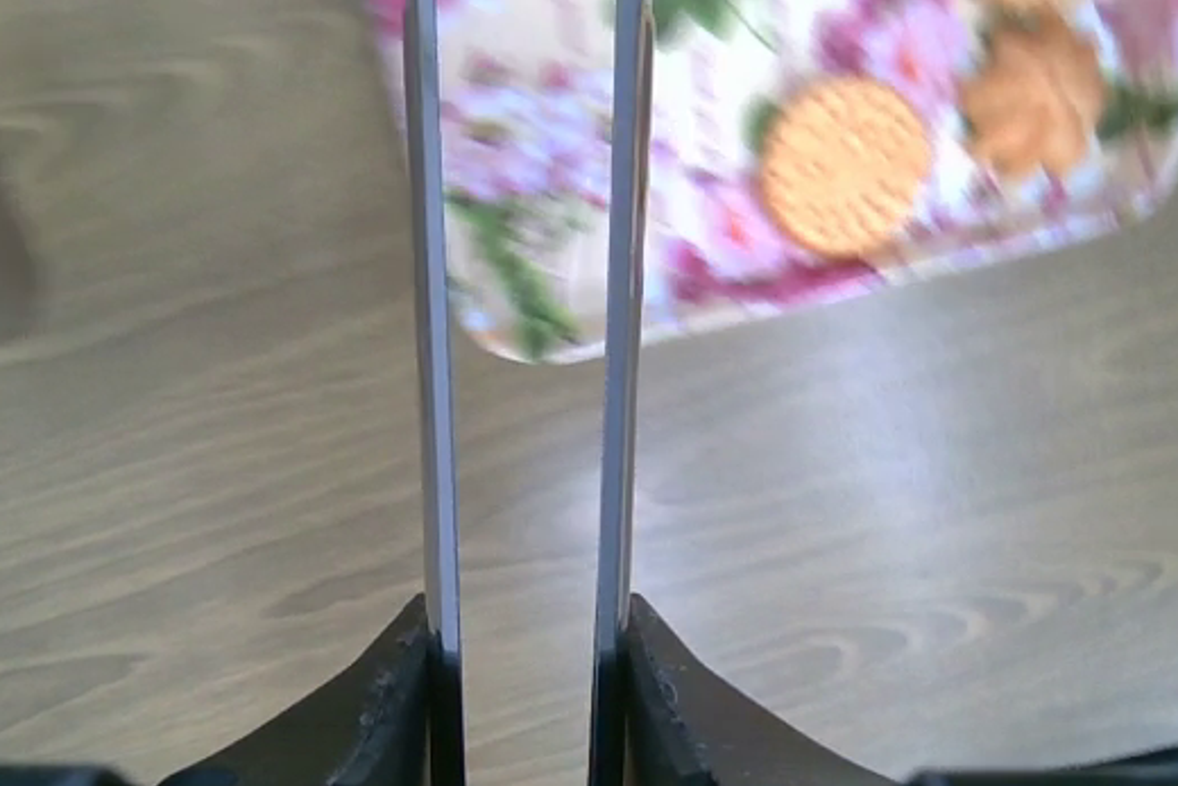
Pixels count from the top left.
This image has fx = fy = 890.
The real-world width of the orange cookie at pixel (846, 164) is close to 4.7 centimeters.
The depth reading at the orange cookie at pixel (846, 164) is 25.0 centimeters.
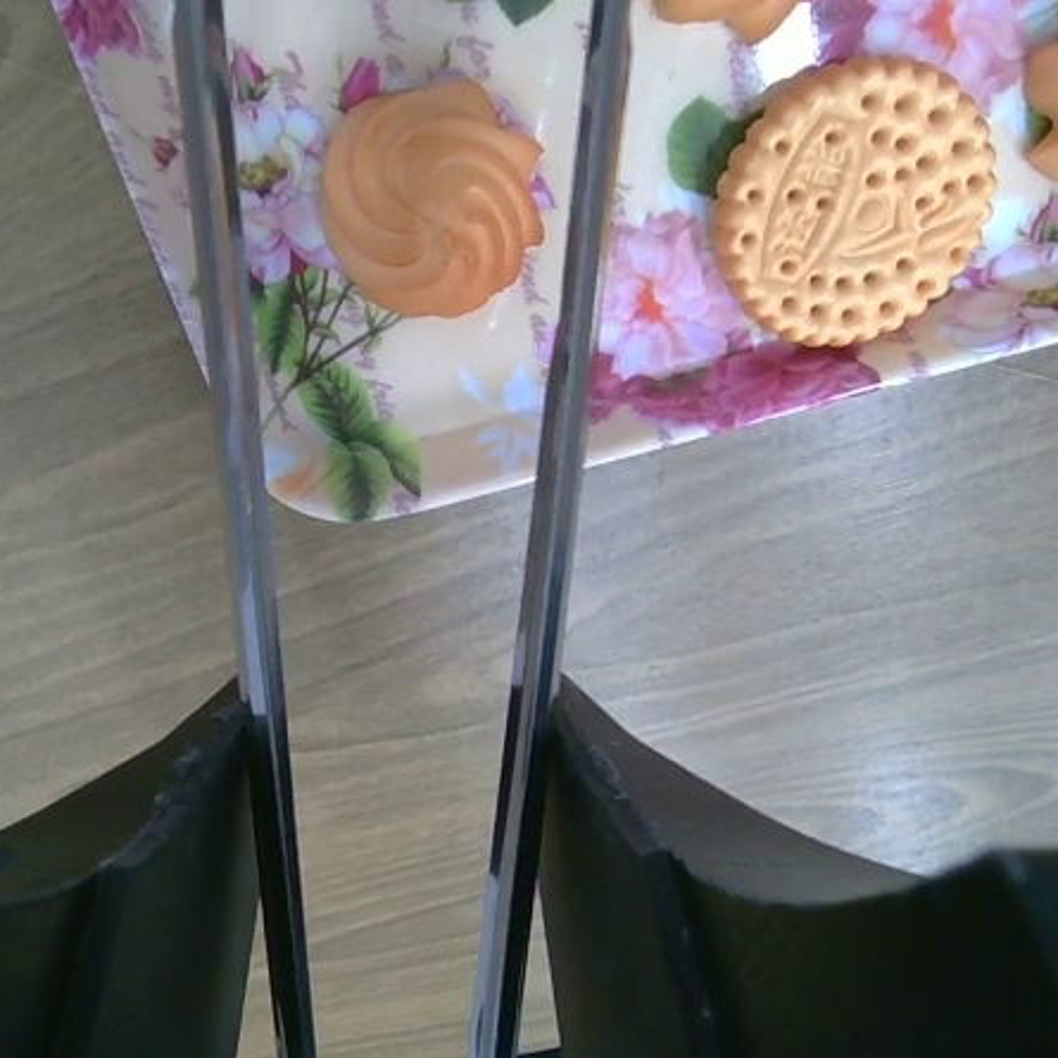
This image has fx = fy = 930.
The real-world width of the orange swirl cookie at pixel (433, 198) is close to 3.8 centimeters.
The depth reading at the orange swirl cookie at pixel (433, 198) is 16.5 centimeters.
